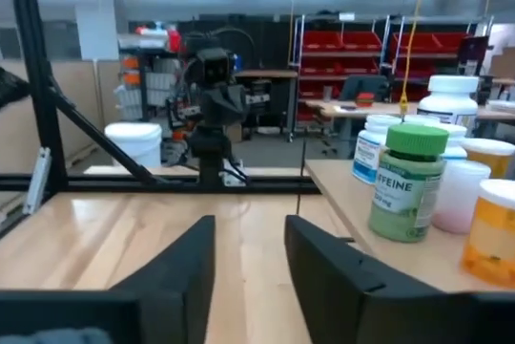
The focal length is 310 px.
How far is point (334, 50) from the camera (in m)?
3.78
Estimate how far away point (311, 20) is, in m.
3.94
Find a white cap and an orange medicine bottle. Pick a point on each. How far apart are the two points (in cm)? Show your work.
White cap: pixel (454, 84), depth ≈ 38.1 cm
Orange medicine bottle: pixel (492, 256), depth ≈ 21.2 cm
Offset across the image ≈ 19.7 cm
Depth offset = 38.1 - 21.2 = 16.9 cm
Total distance = sqrt(offset across the image^2 + depth offset^2) = sqrt(19.7^2 + 16.9^2) = 26.0 cm
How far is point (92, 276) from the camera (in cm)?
44.0
